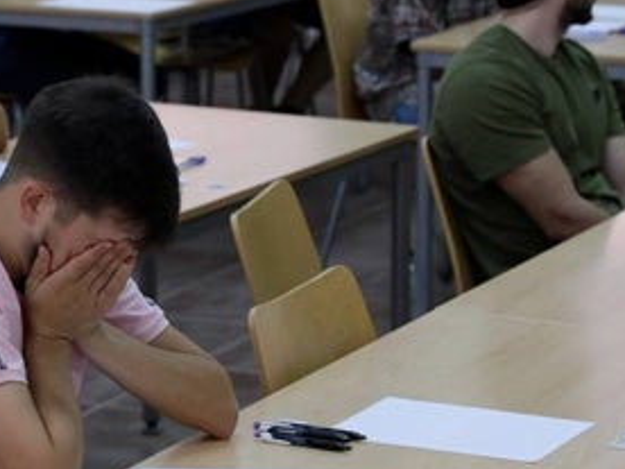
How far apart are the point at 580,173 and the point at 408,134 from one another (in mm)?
596

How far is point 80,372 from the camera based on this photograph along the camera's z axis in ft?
9.78

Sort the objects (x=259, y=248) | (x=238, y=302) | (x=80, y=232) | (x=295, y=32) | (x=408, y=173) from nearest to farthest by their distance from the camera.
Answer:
(x=80, y=232) < (x=259, y=248) < (x=408, y=173) < (x=238, y=302) < (x=295, y=32)

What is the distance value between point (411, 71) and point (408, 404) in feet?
10.7

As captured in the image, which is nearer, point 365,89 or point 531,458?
point 531,458

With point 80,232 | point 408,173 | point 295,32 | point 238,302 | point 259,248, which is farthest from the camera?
point 295,32

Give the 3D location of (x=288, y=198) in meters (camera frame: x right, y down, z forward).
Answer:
(-0.04, -0.06, 3.98)

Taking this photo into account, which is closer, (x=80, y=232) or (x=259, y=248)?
(x=80, y=232)

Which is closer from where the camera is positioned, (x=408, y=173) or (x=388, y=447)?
(x=388, y=447)

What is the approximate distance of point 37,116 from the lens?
268 centimetres

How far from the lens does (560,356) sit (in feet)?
11.1

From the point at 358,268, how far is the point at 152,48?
0.85 m

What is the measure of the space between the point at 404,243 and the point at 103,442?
2.61 feet

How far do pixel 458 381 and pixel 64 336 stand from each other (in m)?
0.70

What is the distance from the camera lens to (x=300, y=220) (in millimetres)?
4006

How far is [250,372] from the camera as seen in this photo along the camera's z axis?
5600 mm

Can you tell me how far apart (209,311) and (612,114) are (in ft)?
5.63

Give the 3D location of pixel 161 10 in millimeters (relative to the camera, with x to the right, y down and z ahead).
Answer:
(-416, -620, 6474)

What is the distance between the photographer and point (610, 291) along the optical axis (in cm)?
377

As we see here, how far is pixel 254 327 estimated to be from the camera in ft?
10.5

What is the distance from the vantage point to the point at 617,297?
12.2 feet

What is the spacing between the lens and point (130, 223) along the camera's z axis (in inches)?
104

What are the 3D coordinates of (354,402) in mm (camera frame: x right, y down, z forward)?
(56, 225, 3166)
